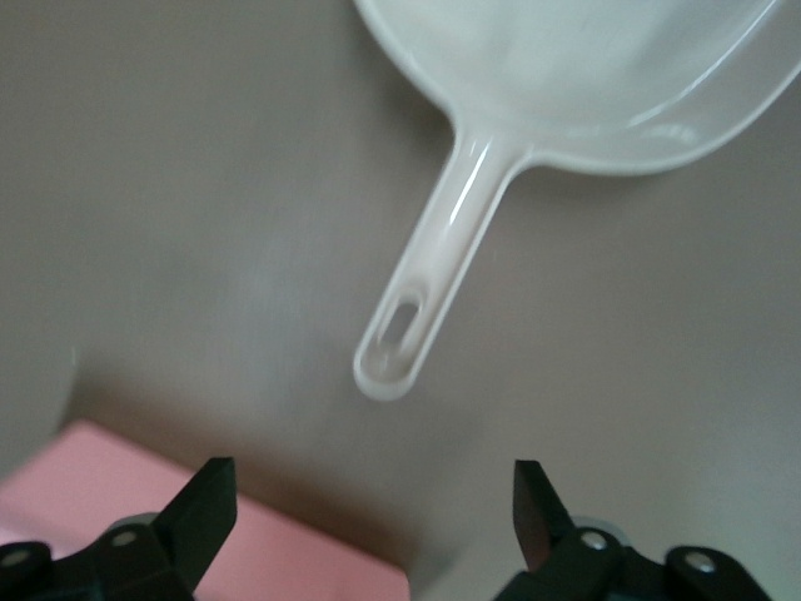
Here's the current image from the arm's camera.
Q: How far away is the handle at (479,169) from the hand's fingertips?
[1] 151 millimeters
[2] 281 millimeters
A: [1]
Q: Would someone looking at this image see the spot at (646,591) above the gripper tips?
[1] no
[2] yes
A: [1]
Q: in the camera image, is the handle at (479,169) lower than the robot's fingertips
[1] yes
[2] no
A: [2]
